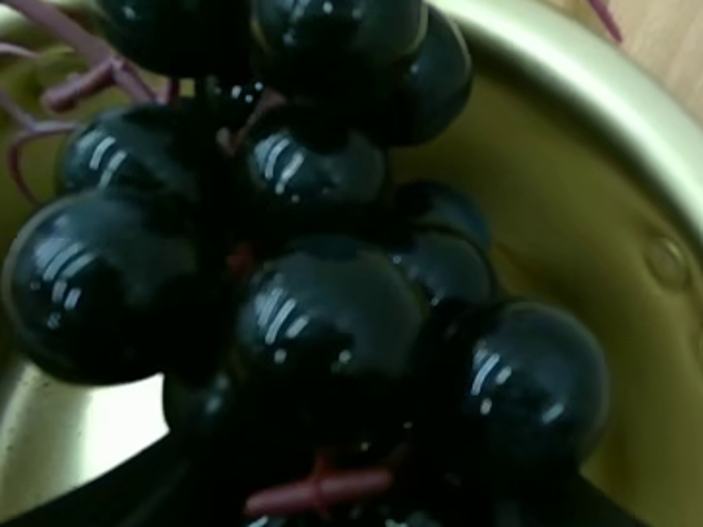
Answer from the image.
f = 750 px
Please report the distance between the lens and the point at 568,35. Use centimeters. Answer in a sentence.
In this image, the depth of the point at 568,35 is roughly 10.1 cm.

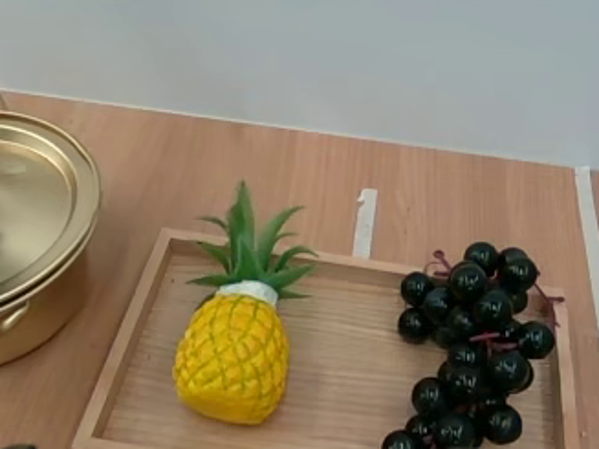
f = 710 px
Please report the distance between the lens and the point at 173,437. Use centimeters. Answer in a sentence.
In this image, the depth of the point at 173,437 is roughly 37.7 cm.

